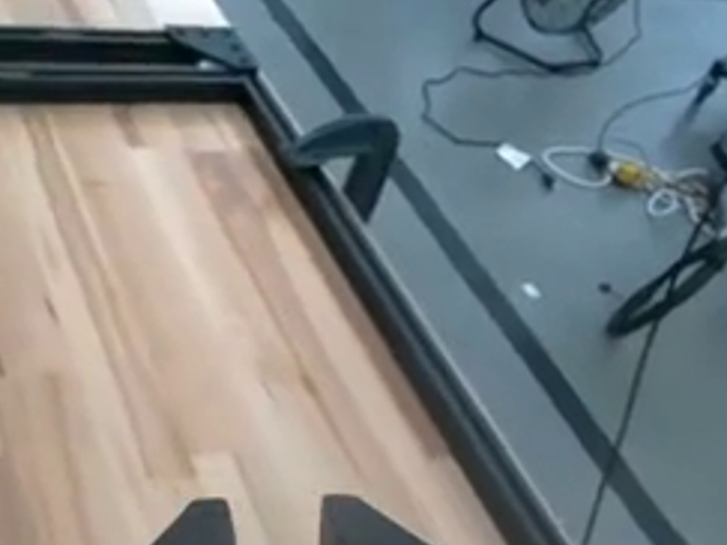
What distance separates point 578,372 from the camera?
6.921 feet

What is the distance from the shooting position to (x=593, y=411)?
202.2 centimetres

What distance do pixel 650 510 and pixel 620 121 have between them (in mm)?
1537

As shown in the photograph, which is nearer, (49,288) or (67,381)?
(67,381)

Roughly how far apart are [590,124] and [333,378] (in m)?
2.569

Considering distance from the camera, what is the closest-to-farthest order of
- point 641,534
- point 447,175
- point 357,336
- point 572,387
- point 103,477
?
point 103,477 < point 357,336 < point 641,534 < point 572,387 < point 447,175

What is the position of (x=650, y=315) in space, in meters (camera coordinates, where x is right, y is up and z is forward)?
(0.608, -0.101, 2.246)

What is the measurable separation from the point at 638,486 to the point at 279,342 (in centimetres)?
146.3

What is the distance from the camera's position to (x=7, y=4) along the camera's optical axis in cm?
77.0

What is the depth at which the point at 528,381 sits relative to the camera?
2.026m

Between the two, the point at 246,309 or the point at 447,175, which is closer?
the point at 246,309

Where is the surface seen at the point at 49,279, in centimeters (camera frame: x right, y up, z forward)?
(-18.9, -0.4, 56.4)

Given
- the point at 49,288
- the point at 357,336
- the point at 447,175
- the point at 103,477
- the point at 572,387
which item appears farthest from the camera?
the point at 447,175

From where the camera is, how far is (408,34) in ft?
10.188

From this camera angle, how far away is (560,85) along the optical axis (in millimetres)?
3163

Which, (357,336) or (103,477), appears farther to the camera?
(357,336)

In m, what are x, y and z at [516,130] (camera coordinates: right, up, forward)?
(0.403, 0.385, 2.851)

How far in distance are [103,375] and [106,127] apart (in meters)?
0.247

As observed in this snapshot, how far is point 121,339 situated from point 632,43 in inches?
130.69

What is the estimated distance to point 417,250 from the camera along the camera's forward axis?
2.250 m

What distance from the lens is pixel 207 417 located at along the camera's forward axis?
529 millimetres

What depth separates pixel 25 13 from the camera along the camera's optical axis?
77.1cm

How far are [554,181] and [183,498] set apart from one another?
2.313 m
